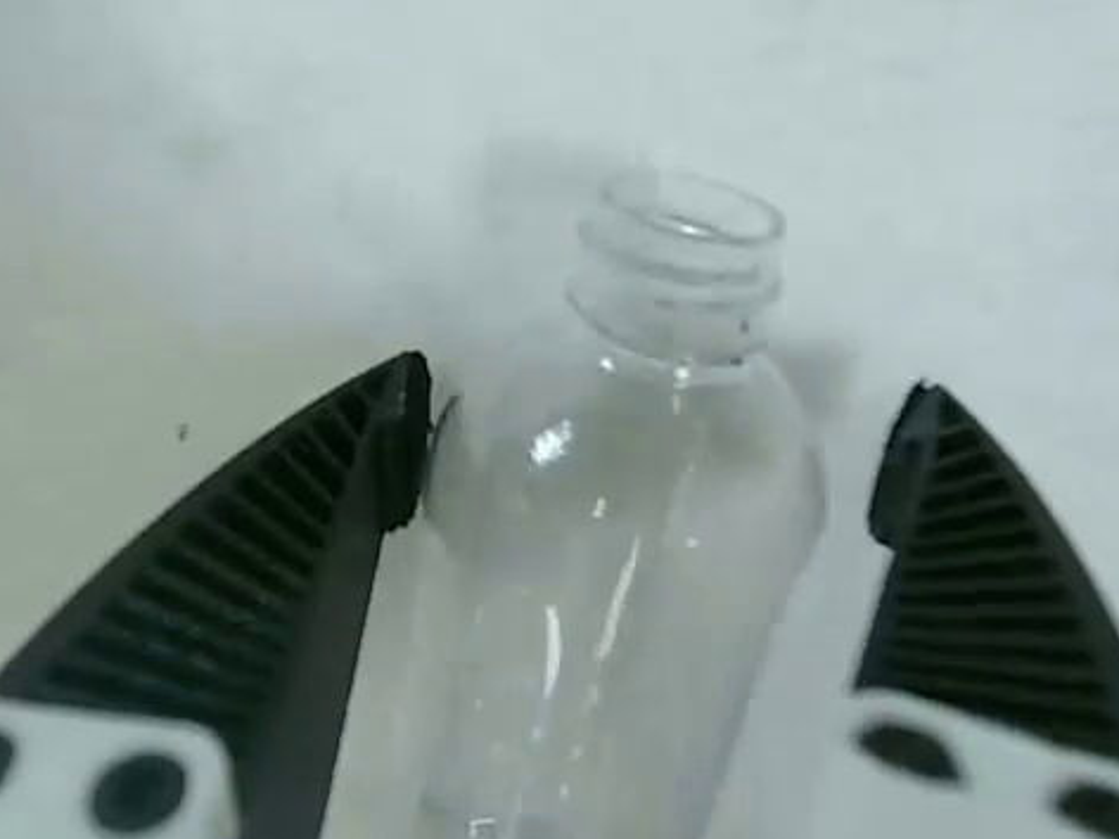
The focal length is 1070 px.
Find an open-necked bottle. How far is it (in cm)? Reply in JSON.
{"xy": [627, 541], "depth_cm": 13.3}
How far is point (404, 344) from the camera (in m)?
0.132
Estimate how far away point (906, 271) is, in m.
0.125
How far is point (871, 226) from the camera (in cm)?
12.3
